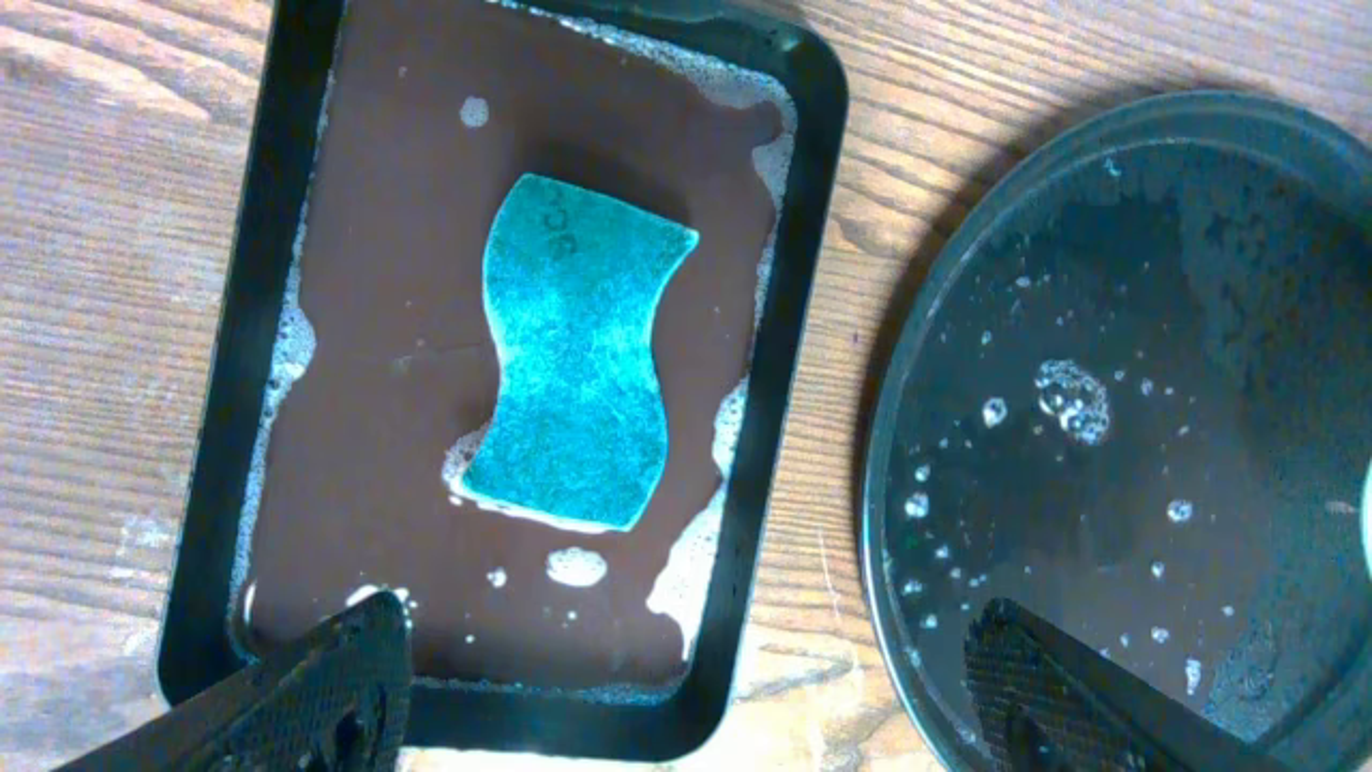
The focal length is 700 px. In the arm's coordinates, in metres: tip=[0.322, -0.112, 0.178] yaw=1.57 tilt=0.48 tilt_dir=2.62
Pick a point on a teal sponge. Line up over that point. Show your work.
Teal sponge: at (575, 354)
Where the gripper would land: (574, 462)
Gap right in the picture ≈ 0.001 m
Gap up in the picture ≈ 0.039 m
Picture right, in the arm's axes = (cos(yaw), sin(yaw)) = (cos(1.57), sin(1.57)) = (0.001, 1.000)
Picture up, in the arm's axes = (-sin(yaw), cos(yaw)) = (-1.000, 0.001)
Move = gap right × picture right + gap up × picture up = 0.001 × (0.001, 1.000) + 0.039 × (-1.000, 0.001) = (-0.039, 0.001) m
Target = tip + move = (0.322, -0.112) + (-0.039, 0.001) = (0.283, -0.111) m
Length of the move = √((-0.039)² + 0.001²) = 0.039 m
Already lined up (within 0.02 m)? 0.039 ≥ 0.02, so no
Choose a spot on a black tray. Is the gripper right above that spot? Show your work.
Black tray: at (1137, 432)
Where the gripper would land: (574, 462)
Gap right in the picture ≈ 0.268 m
Gap up in the picture ≈ 0.004 m
Picture right, in the arm's axes = (cos(yaw), sin(yaw)) = (cos(1.57), sin(1.57)) = (0.001, 1.000)
Picture up, in the arm's axes = (-sin(yaw), cos(yaw)) = (-1.000, 0.001)
Move = gap right × picture right + gap up × picture up = 0.268 × (0.001, 1.000) + 0.004 × (-1.000, 0.001) = (-0.004, 0.268) m
Target = tip + move = (0.322, -0.112) + (-0.004, 0.268) = (0.318, 0.156) m
Length of the move = √((-0.004)² + 0.268²) = 0.268 m
Lined up (within 0.02 m)? 0.268 ≥ 0.02, so no
